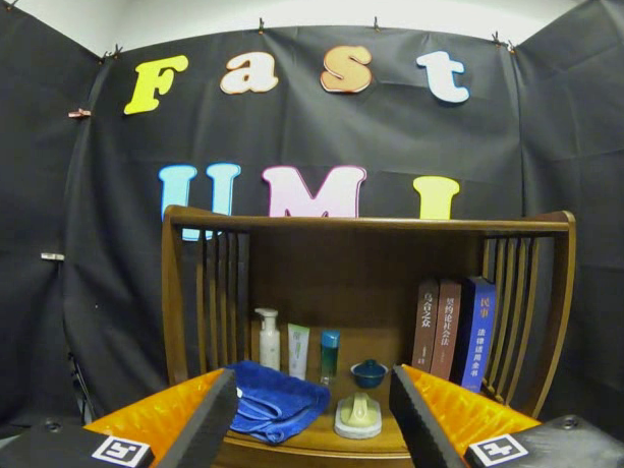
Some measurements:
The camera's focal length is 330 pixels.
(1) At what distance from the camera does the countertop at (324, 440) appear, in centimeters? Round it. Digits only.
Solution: 41
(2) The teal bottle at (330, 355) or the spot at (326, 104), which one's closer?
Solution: teal bottle at (330, 355)
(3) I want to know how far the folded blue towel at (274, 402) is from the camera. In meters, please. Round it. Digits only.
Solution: 0.44
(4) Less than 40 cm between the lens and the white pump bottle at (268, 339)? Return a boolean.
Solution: False
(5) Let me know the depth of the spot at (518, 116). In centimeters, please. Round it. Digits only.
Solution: 102
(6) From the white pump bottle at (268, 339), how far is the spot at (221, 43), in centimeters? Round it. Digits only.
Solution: 132
